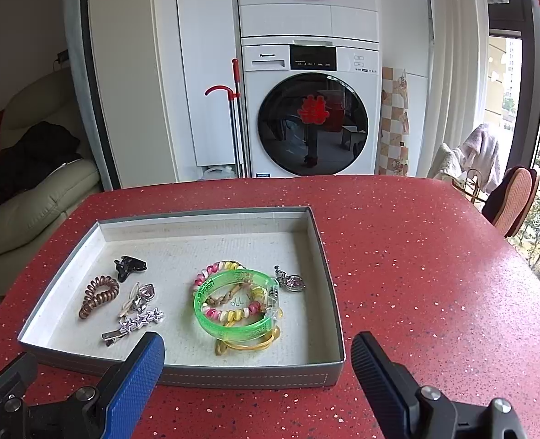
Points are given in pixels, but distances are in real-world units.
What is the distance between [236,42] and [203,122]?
1.333 ft

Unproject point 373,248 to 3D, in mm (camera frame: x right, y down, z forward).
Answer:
(126, 33, 323)

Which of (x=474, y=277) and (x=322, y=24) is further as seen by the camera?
(x=322, y=24)

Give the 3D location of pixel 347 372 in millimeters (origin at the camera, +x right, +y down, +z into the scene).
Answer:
(62, 116, 190)

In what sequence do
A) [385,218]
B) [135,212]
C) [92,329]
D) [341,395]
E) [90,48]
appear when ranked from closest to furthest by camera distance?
[341,395]
[92,329]
[385,218]
[135,212]
[90,48]

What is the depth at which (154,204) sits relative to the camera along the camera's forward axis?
45.1 cm

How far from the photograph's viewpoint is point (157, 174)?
3.383ft

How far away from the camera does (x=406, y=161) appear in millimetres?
1304

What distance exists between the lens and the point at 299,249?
32.0 cm

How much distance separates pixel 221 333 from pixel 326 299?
0.095 m

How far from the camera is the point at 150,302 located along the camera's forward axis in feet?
0.829

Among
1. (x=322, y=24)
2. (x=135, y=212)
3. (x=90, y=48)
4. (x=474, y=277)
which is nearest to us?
(x=474, y=277)

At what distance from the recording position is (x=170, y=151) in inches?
38.70

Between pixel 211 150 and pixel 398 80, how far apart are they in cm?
96.3

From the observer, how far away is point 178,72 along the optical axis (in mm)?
1070

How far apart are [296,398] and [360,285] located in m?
0.137

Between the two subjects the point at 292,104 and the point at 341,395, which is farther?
the point at 292,104

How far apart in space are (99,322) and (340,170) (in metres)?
1.237

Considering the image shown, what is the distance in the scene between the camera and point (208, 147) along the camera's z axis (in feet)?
4.252

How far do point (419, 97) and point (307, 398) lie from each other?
1.522 metres

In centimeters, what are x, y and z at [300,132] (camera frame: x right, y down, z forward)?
(13.9, -39.3, 121.9)

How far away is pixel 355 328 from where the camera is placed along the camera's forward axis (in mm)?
226
